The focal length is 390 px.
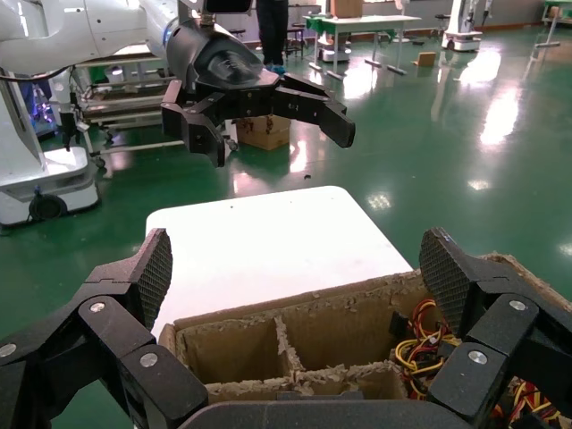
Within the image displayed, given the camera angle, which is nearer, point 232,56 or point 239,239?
point 232,56

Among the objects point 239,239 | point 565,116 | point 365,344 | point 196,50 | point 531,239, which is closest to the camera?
point 196,50

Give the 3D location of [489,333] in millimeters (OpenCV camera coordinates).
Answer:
(46, 27, 89)

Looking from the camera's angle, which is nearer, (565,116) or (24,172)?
(24,172)

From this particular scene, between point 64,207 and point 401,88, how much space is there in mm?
3583

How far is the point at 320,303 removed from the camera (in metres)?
0.420

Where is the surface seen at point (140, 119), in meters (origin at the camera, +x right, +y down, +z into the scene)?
(-1.180, -0.771, 3.110)

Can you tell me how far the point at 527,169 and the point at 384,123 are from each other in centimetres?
120.0

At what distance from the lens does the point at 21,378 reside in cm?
7.5

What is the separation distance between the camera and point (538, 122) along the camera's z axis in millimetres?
3419

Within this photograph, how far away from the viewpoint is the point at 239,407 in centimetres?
6.5

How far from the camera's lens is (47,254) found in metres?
2.039

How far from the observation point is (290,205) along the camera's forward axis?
1.087m

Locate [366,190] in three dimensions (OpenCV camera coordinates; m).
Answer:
(0.514, -0.151, 2.529)

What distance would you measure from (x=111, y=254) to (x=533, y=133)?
3276 mm

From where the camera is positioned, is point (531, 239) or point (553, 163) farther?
point (553, 163)

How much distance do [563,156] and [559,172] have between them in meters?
0.293

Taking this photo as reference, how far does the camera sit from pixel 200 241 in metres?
0.945

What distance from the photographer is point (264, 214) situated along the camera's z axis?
3.414ft

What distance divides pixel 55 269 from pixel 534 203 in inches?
106.74

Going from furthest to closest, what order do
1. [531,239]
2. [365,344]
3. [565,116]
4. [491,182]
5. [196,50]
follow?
[565,116] > [491,182] > [531,239] > [365,344] > [196,50]

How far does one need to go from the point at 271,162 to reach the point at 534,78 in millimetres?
3548

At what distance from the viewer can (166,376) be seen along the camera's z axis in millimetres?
76
